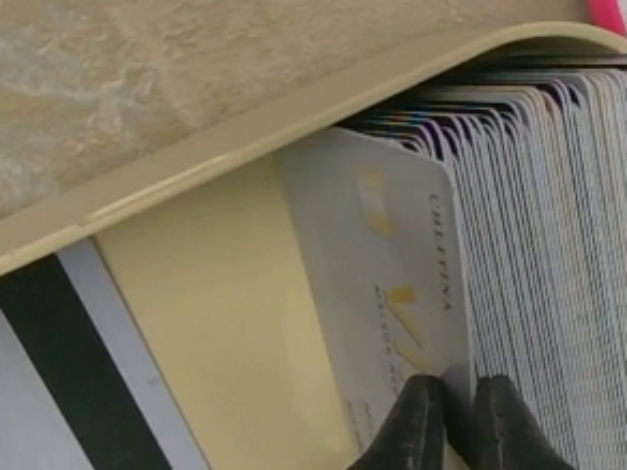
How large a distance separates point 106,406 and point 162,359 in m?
0.01

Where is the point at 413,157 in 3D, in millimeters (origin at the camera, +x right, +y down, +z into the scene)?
(15, -11, 140)

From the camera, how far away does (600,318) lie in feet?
0.50

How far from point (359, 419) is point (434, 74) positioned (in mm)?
77

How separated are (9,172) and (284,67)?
0.05 meters

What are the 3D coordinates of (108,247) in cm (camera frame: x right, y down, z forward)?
(-3.7, 0.3, 18.1)

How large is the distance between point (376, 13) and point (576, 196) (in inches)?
2.63

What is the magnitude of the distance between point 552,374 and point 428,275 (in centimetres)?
2.8

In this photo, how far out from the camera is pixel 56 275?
0.18 metres

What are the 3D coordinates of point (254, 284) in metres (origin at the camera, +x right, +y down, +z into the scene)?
(-0.011, 0.010, 0.190)

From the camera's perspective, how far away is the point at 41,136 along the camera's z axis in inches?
7.07

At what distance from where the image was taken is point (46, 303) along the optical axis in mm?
179

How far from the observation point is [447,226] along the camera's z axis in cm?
13.7

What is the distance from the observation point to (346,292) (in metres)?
0.18

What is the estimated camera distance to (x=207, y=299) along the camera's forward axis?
0.618 ft

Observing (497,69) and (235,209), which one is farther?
(235,209)

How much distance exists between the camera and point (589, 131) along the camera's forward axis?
0.14 m

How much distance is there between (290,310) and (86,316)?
0.128 feet

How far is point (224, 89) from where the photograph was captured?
0.19 meters
